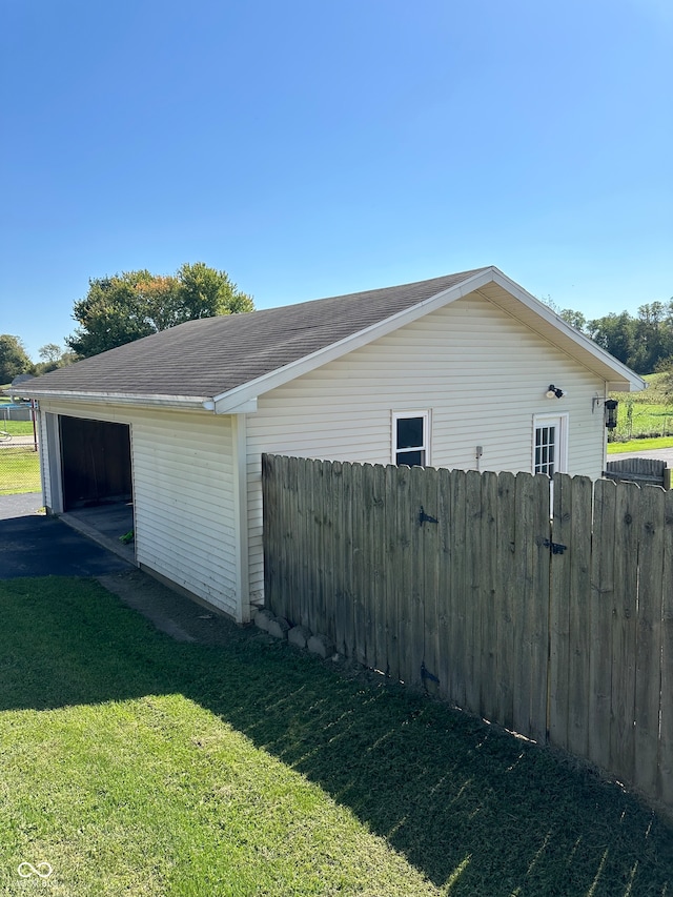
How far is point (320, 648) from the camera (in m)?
6.031
